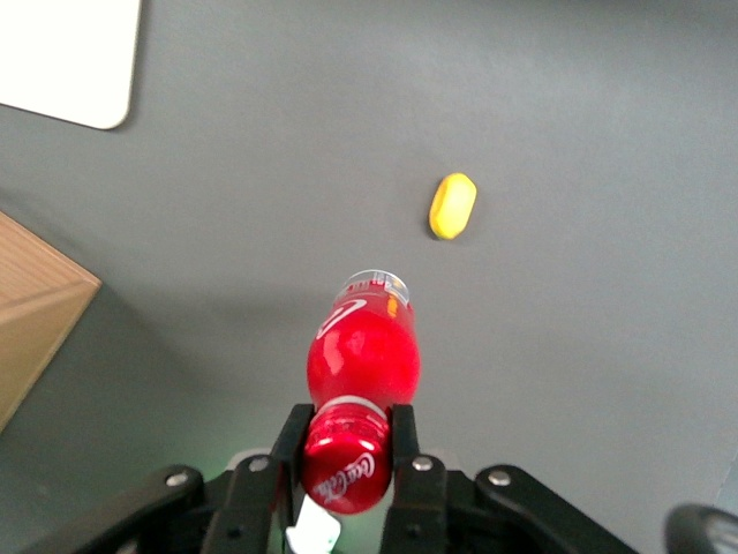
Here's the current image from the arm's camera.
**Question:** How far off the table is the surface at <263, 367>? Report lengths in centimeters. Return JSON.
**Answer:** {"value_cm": 0.0}

